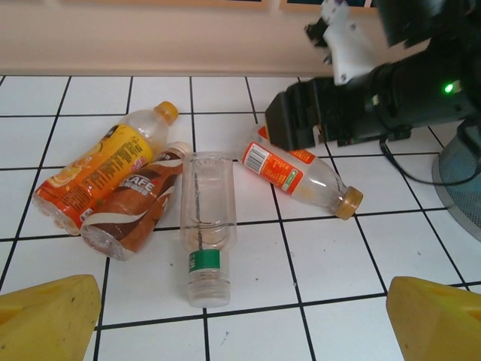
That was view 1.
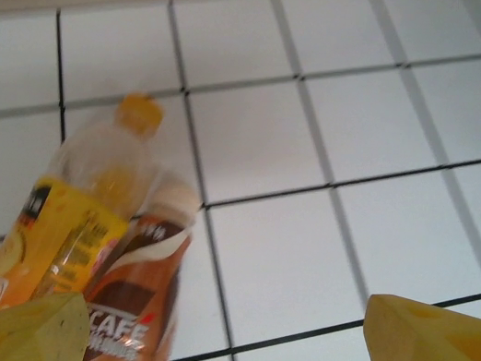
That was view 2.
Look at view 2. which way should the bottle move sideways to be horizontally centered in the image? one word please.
Right
